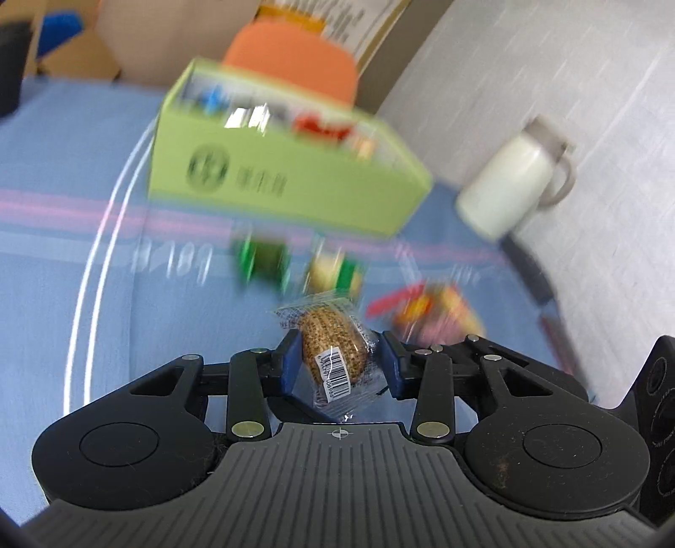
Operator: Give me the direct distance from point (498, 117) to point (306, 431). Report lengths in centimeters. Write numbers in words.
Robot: eighty-five centimetres
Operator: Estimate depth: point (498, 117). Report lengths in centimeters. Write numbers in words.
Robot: sixty-eight centimetres
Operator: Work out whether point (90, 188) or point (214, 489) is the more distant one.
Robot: point (90, 188)
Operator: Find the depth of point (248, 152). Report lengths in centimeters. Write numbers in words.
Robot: twenty-five centimetres
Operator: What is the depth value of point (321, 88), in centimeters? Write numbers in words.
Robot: seventy centimetres
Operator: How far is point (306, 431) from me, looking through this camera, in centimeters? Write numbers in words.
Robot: six centimetres
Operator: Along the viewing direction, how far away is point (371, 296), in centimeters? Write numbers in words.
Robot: thirty centimetres
